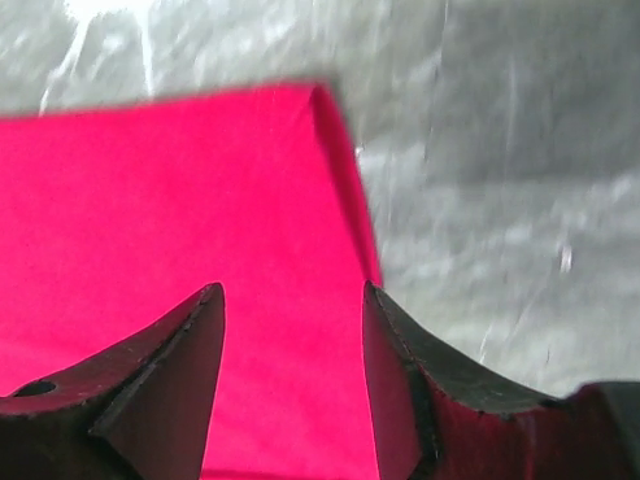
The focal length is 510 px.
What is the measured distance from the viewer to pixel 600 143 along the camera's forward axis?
0.514 ft

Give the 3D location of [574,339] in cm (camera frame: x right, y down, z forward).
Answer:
(9.8, 3.8, 19.8)

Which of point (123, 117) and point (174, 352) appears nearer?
point (174, 352)

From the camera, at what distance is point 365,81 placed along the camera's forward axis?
16.2cm

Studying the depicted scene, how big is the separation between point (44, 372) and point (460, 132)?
0.262 m

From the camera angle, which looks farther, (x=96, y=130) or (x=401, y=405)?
(x=96, y=130)

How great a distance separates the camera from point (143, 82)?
0.590 feet

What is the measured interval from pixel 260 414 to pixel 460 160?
0.547 feet

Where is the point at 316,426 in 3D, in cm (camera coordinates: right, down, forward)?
(-0.2, 9.3, 25.5)

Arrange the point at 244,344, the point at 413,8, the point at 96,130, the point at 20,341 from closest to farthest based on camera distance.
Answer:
the point at 413,8
the point at 96,130
the point at 244,344
the point at 20,341

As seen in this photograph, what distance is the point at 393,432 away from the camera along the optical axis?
0.091 metres

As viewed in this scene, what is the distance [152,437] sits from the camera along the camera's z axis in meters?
0.084

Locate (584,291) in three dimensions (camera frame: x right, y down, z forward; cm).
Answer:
(9.6, 1.9, 18.5)

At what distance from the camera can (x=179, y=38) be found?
0.552 ft

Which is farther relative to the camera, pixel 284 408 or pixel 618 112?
pixel 284 408

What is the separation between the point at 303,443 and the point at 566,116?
0.652 feet

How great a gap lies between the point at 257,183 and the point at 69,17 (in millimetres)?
87

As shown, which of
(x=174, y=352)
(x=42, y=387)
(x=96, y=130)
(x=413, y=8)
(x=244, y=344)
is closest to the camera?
(x=42, y=387)

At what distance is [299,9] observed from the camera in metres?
0.155

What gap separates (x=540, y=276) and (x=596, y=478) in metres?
0.165

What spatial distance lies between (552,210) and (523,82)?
4.6cm

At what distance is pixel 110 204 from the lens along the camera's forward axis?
211mm

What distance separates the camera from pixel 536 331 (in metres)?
0.200
